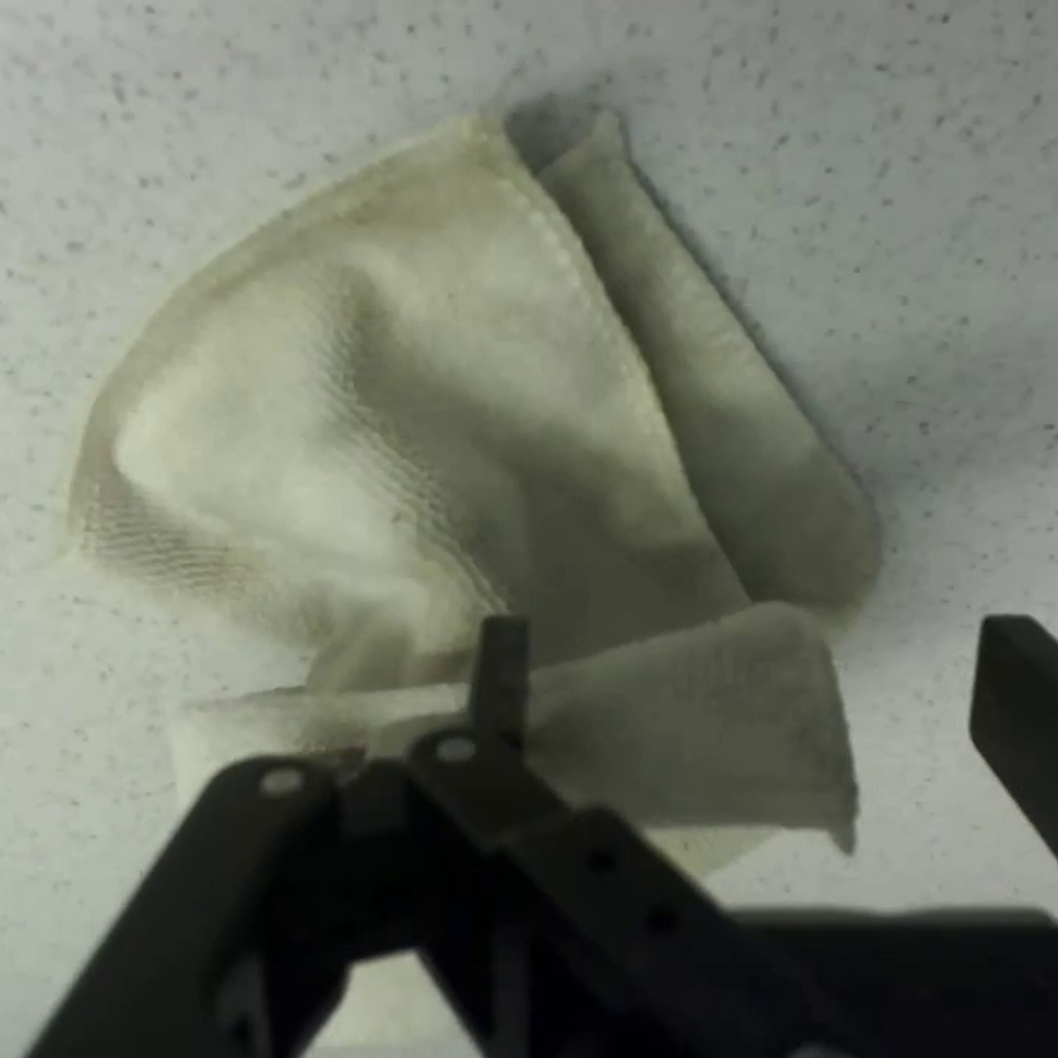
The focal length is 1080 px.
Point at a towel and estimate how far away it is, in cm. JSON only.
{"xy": [447, 420], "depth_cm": 21.1}
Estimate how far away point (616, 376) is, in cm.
21.3
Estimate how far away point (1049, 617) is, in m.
0.287
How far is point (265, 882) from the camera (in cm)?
9.8
